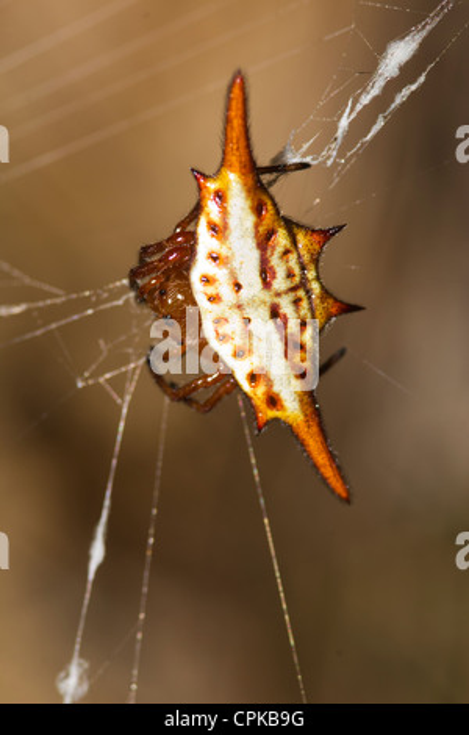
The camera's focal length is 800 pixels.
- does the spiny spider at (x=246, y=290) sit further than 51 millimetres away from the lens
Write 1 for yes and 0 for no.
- 0
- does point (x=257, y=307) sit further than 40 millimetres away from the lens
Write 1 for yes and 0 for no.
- 0
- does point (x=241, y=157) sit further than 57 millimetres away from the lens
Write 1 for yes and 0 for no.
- 0
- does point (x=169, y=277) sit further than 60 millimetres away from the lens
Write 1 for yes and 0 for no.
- 0
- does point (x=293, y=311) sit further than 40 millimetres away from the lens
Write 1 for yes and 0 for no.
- 0
